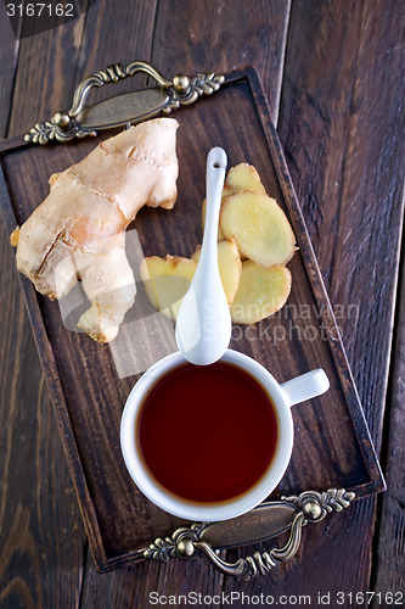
length the white ceramic spoon please
Answer in centimeters. Answer: 11.0 centimeters
Is the white ceramic cup more than 7 centimeters in width? Answer: yes
which is nearer, the white ceramic spoon or the sliced ginger piece at (237, 185) Answer: the white ceramic spoon
What's the end-to-end length of the sliced ginger piece at (237, 185) in centimeters? Answer: 4.8 centimeters
How far does the camera sit from the ginger root in centimeters? Answer: 46.9 centimeters
